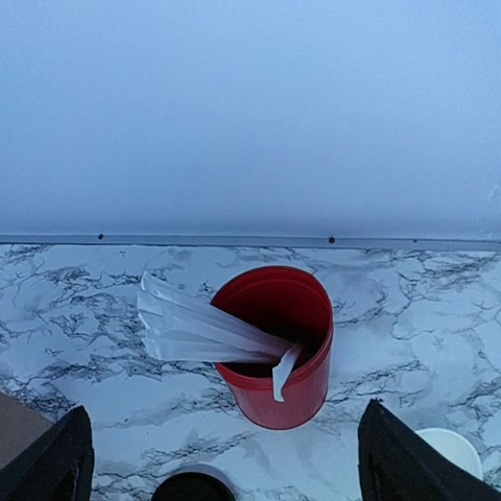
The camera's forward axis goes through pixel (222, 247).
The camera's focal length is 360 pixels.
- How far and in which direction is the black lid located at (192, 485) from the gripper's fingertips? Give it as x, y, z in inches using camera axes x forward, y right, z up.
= (8.2, -1.2, -7.2)
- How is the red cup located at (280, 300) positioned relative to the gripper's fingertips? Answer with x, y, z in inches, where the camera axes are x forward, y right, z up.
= (9.6, 2.1, 0.1)
